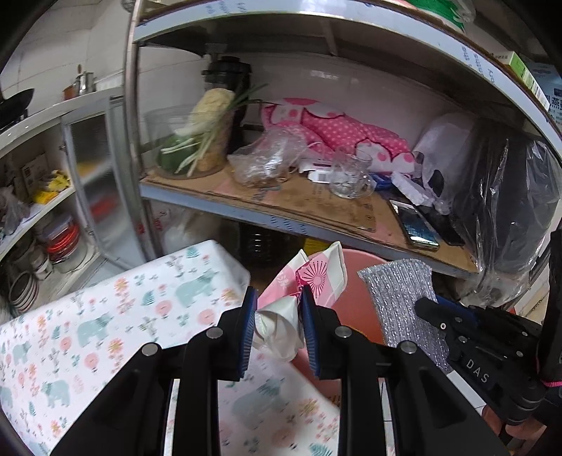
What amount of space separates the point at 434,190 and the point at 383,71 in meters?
0.390

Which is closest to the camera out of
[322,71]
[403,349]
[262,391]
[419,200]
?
[403,349]

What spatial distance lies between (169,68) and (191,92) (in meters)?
0.176

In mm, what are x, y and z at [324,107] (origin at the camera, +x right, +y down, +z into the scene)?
(130, -378, 530)

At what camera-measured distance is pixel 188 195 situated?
1.374 ft

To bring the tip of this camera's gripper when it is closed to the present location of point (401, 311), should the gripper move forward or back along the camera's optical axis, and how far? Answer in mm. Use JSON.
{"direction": "forward", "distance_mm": 39}

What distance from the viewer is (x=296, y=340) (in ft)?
0.366

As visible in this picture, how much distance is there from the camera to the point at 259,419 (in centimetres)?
15.6

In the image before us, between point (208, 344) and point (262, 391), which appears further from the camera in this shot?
point (262, 391)

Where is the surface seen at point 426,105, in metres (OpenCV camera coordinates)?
(0.452, -0.409, 0.450)

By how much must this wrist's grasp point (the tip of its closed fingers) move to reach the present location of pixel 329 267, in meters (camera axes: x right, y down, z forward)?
(0.037, -0.014, 0.022)

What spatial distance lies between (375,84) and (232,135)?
454 millimetres

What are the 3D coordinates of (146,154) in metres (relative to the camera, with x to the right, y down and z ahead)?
(-0.312, -0.198, 0.412)

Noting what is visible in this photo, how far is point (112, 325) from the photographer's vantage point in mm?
200

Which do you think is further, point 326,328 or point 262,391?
point 262,391

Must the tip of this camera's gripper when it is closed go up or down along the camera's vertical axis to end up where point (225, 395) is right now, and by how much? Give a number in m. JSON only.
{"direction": "down", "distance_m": 0.126}

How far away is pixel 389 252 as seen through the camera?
36.0cm

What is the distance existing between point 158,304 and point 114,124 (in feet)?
1.516

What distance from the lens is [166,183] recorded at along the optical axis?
415 millimetres

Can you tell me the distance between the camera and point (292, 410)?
16.5 centimetres

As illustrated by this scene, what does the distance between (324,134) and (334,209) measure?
0.894 feet

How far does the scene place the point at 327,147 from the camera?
541 millimetres

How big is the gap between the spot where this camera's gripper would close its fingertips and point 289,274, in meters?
0.015

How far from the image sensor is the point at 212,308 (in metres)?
0.251

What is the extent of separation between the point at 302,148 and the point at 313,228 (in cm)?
15.4

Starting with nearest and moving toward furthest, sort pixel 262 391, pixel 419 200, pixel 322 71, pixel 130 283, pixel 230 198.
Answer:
1. pixel 262 391
2. pixel 130 283
3. pixel 230 198
4. pixel 419 200
5. pixel 322 71

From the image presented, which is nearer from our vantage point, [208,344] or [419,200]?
[208,344]
